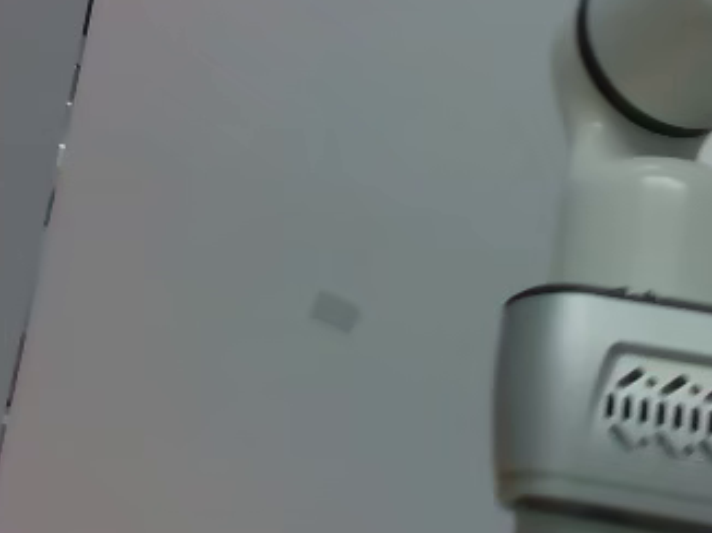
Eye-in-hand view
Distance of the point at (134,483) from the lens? 0.87 metres
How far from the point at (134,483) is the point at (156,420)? 0.04 metres
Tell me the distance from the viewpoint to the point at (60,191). 0.89 metres
